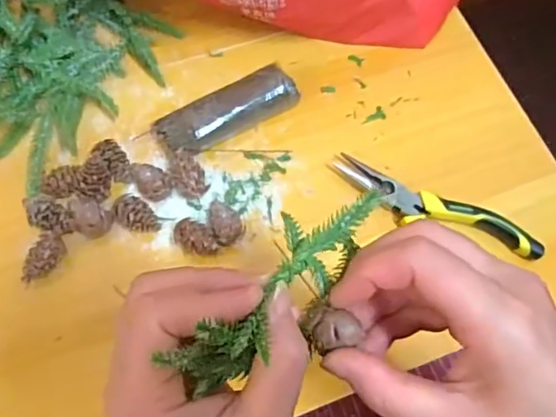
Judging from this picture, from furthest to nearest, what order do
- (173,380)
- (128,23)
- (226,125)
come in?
(128,23)
(226,125)
(173,380)

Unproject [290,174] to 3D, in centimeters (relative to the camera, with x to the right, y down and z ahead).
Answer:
(1.0, -2.7, 42.9)

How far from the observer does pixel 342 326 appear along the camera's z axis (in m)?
0.215

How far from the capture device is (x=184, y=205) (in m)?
0.412

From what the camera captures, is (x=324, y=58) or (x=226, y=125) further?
(x=324, y=58)

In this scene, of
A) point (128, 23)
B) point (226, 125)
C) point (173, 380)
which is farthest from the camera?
point (128, 23)

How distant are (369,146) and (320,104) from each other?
55 millimetres

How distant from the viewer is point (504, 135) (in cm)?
44.7

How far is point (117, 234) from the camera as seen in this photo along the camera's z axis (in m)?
0.407

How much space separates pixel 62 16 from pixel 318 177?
10.10 inches

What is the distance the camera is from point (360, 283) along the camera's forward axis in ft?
0.669

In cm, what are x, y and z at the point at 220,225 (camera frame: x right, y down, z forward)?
(-4.1, 1.2, 39.1)

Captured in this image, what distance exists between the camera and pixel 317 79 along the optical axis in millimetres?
467

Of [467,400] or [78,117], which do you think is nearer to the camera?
[467,400]

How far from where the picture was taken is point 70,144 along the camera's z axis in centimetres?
42.6

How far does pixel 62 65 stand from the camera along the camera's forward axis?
433mm

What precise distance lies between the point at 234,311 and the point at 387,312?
0.261ft

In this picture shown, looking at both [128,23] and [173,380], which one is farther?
[128,23]

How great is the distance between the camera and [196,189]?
39.8 centimetres

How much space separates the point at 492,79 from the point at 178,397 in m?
0.395

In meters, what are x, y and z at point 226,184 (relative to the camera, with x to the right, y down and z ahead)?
(-0.039, -0.018, 0.420)

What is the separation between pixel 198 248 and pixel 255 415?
0.679ft

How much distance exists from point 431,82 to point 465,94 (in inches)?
1.18
